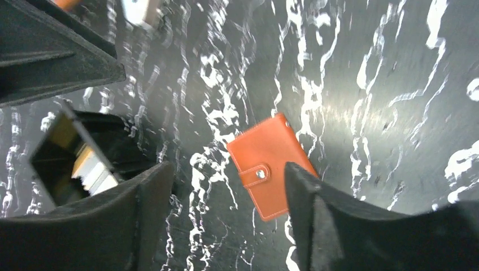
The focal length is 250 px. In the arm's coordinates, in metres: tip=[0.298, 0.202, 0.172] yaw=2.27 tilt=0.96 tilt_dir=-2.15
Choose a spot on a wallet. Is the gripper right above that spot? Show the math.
Wallet: pixel (273, 167)
Going straight down, the gripper lands at: (277, 156)
Gap right in the picture ≈ -0.004 m
Gap up in the picture ≈ -0.012 m
Picture right, in the arm's axes = (cos(yaw), sin(yaw)) = (cos(2.27), sin(2.27)) = (-0.644, 0.765)
Picture up, in the arm's axes = (-sin(yaw), cos(yaw)) = (-0.765, -0.644)
Move = gap right · picture right + gap up · picture up = -0.004 · (-0.644, 0.765) + (-0.012) · (-0.765, -0.644) = (0.012, 0.005) m
New position = tip + move = (0.298, 0.202) + (0.012, 0.005) = (0.310, 0.207) m
Length of the move = √(0.012² + 0.005²) = 0.013 m
Lined up (within 0.02 m)? 0.013 < 0.02, so yes
